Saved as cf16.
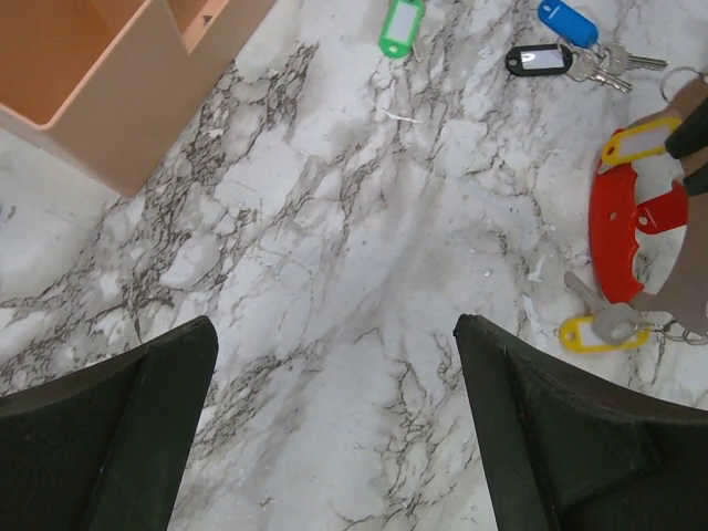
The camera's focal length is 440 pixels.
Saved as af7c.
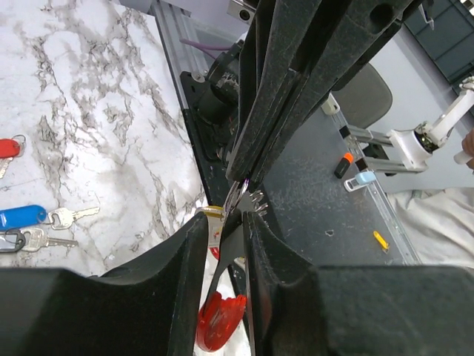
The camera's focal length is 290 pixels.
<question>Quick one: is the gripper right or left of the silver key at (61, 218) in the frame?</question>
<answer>right</answer>
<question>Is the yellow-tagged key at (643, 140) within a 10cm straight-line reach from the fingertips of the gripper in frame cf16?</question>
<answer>no</answer>
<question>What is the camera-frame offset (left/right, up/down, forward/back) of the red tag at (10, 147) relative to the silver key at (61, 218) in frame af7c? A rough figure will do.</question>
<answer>left 6cm, up 8cm, forward 0cm</answer>
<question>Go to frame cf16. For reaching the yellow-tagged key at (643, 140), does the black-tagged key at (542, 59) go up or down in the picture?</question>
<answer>down</answer>
